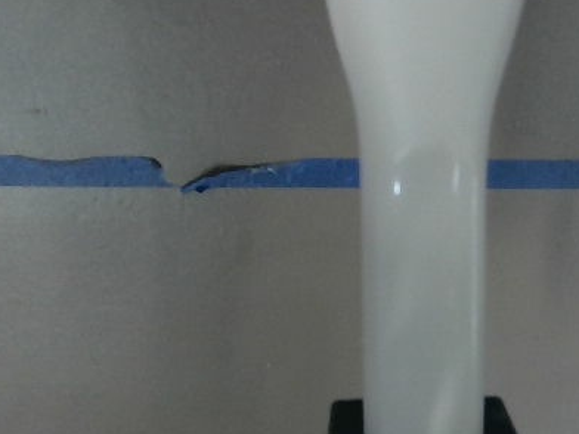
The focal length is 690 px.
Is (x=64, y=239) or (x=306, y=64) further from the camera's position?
(x=64, y=239)

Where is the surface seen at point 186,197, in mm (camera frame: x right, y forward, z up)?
(-30, 206, 6)

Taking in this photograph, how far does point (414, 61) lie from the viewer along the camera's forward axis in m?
0.12

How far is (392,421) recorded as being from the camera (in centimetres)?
13.2

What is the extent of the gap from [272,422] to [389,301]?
0.474 feet

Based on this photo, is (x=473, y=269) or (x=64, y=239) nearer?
(x=473, y=269)

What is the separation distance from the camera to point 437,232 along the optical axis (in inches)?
4.90

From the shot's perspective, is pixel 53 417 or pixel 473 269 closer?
pixel 473 269

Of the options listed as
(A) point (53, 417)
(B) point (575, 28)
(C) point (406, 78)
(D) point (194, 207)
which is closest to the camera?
(C) point (406, 78)

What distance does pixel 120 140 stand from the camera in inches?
7.76

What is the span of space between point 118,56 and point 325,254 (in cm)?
8.4

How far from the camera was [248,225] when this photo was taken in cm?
21.1

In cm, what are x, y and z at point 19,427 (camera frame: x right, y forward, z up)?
(-9.7, 26.2, -7.6)

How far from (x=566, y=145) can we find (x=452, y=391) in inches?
3.75

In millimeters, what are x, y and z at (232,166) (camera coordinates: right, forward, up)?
(-16, 200, 15)

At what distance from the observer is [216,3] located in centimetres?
17.4

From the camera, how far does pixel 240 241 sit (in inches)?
8.42

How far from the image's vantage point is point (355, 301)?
0.23 m

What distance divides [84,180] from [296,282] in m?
0.07

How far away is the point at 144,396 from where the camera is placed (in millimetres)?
252

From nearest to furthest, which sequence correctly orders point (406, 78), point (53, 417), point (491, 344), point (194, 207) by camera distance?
point (406, 78)
point (194, 207)
point (491, 344)
point (53, 417)

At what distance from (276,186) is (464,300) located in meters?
0.09

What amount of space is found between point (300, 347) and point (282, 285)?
2.8 cm
